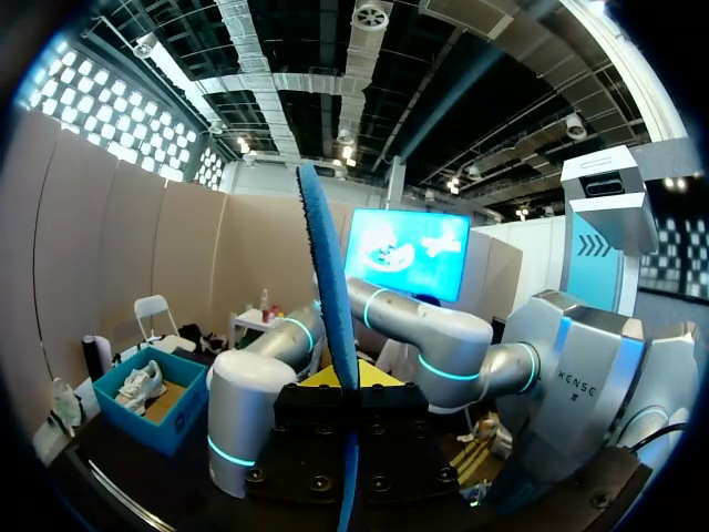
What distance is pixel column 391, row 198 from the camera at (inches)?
244.2 in
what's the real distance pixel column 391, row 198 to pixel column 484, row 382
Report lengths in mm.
6308 mm
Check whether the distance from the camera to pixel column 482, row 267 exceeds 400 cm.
No
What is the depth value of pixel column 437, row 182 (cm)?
698.5 cm
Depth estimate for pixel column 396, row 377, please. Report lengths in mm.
1468 mm
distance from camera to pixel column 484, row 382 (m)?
0.353 m
